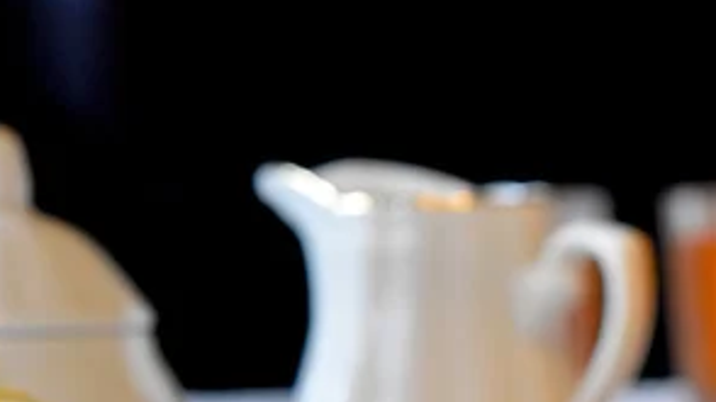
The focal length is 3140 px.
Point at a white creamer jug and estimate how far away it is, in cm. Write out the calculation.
Pixel: (449, 332)
Edge pixels: (259, 196), (629, 381)
Size in pixels = √((629 − 259)² + (381 − 196)²) = 414 px
Real size ≈ 9.5 cm
Distance from the camera = focal length × real size / size in pixels = 3140 × 9.5 / 414 = 72.1 cm
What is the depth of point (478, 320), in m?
0.719
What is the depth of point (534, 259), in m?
0.732
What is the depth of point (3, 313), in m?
0.688
